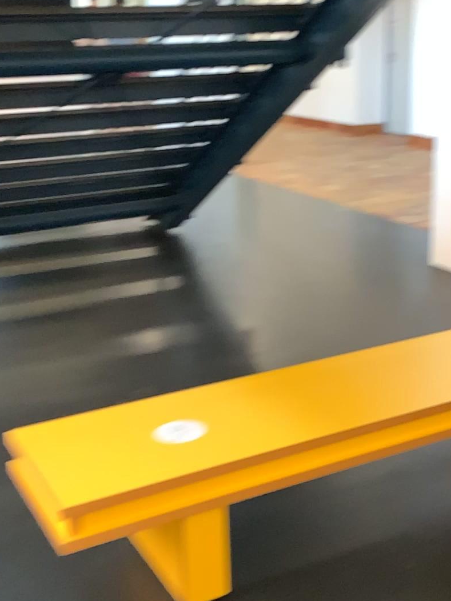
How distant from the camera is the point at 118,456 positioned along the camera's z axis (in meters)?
2.43

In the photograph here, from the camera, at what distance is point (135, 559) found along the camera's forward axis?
2.76 m

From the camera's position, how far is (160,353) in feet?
14.6

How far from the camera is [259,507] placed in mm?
2907

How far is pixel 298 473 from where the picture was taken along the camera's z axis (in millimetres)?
2507

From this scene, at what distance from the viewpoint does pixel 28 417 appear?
147 inches

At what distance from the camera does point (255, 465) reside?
96.6 inches

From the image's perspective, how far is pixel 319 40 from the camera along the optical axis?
465 centimetres

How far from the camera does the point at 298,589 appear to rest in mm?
2595

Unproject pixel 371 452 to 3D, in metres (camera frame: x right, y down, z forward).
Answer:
(0.42, 0.43, 2.57)
